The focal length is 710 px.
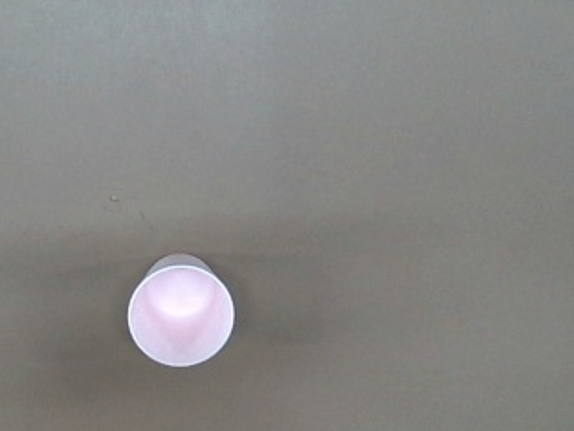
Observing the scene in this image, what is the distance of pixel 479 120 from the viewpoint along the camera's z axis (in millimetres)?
606

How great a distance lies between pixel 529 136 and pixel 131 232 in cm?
33.1

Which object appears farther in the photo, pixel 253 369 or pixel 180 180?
pixel 253 369

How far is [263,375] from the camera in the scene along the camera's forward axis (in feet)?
2.02

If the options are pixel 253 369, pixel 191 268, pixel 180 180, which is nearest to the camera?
pixel 191 268

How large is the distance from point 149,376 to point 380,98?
0.983ft

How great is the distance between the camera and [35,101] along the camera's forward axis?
0.54 meters

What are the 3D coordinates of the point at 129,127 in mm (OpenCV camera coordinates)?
(-125, -69, 558)

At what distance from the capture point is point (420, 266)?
0.62 meters

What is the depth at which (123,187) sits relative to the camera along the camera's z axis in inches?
22.29

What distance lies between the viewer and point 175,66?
0.56 meters

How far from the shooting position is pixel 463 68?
1.952 ft

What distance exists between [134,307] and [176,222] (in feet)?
0.30

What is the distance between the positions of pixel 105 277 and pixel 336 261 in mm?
194

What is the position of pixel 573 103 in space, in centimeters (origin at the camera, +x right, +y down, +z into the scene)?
(22.4, -8.7, 61.6)

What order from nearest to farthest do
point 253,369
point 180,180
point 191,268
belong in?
point 191,268
point 180,180
point 253,369

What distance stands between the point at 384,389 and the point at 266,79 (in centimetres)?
28.7

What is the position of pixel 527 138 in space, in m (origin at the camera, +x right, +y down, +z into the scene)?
(0.190, -0.060, 0.615)

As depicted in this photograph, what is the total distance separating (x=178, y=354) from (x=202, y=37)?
0.796 feet

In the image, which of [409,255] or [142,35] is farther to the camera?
[409,255]

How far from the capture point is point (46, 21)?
1.746ft

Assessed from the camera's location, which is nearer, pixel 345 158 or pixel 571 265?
pixel 345 158

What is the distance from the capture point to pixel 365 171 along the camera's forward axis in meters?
0.60
